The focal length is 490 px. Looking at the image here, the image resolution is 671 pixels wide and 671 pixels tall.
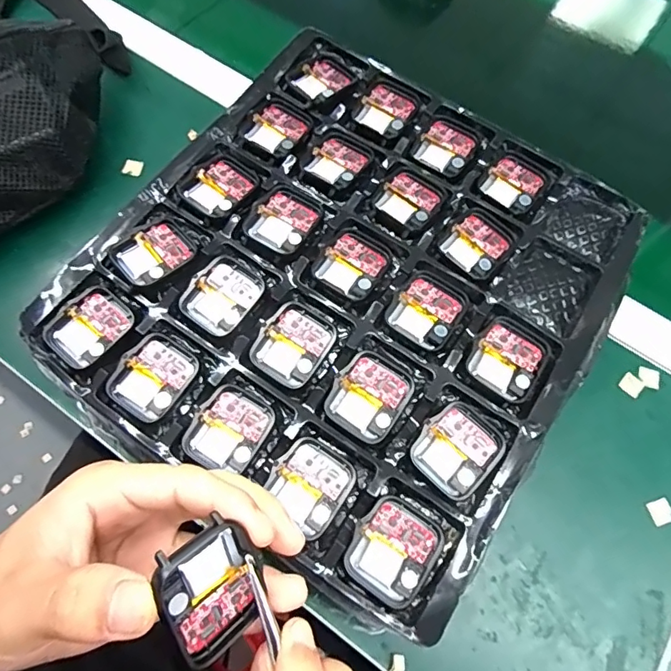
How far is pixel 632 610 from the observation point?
0.326m

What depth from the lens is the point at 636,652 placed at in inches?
12.51

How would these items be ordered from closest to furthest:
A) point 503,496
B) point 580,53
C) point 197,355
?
1. point 503,496
2. point 197,355
3. point 580,53

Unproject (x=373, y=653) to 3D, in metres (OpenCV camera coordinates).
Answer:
(0.024, 0.205, 0.315)

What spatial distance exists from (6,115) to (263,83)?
0.202 m

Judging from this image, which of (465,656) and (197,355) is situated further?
(465,656)

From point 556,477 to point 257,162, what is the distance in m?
0.305

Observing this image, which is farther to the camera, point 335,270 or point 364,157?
point 364,157

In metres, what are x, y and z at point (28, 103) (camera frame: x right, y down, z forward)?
(-0.236, -0.179, 0.377)

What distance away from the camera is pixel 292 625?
187mm

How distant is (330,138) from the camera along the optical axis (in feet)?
1.058

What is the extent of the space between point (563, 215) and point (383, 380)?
16.3 centimetres

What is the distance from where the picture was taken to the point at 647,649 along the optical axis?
0.319m

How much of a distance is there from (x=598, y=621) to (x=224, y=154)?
391 millimetres

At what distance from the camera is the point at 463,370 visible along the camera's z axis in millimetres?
259

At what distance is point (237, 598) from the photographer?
0.605 feet

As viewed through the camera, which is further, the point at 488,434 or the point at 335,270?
the point at 335,270

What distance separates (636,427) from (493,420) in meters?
0.193

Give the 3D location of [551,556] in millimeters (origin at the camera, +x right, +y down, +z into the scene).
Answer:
(149, 152, 337)

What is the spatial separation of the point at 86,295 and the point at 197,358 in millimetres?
73

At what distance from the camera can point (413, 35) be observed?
1.171 meters

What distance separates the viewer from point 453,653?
31.6 centimetres

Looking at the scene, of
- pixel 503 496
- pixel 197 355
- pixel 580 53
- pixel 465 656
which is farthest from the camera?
pixel 580 53
